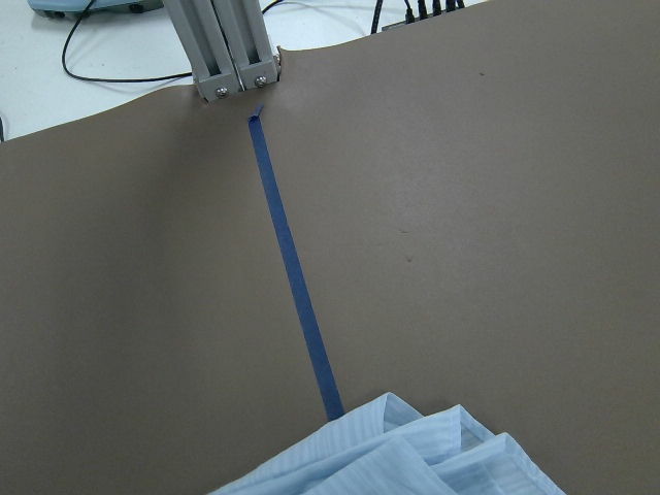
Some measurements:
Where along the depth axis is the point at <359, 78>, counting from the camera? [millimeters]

391 millimeters

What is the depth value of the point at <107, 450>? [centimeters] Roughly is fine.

27 centimeters

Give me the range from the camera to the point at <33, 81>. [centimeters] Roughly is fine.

60 centimeters

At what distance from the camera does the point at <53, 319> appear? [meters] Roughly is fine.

0.32 meters

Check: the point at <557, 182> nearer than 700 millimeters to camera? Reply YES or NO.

YES

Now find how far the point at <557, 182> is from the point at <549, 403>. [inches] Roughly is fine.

6 inches

